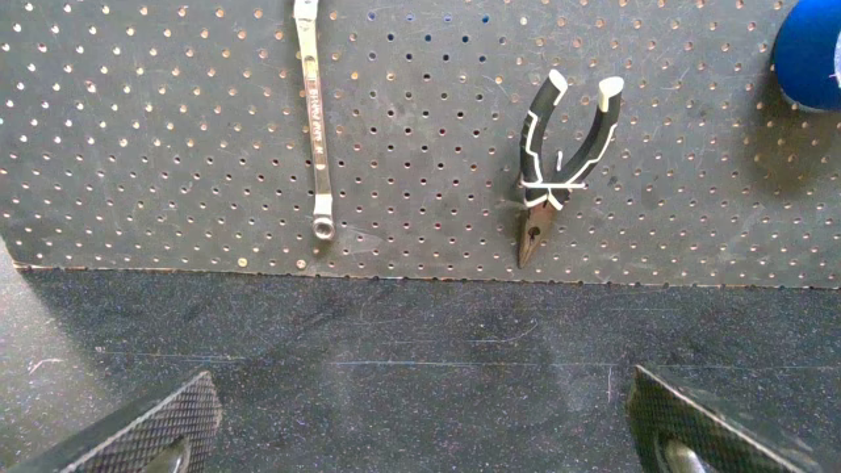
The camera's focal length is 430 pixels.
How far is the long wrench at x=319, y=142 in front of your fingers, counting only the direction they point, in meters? Still 0.240 m.
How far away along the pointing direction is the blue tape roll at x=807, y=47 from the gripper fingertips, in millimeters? The blue tape roll at x=807, y=47 is 248 mm ahead.
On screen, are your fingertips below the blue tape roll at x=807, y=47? Yes.
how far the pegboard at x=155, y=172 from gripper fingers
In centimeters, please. I estimate 32.9 cm.
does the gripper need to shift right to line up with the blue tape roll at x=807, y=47 Yes.
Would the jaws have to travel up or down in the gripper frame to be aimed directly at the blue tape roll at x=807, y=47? It's up in the gripper's frame.
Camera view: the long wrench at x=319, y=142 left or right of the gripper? Left, that's it.
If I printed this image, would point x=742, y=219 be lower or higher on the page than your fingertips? Point x=742, y=219 is higher in the image.
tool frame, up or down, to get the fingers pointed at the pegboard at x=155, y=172 It's down.
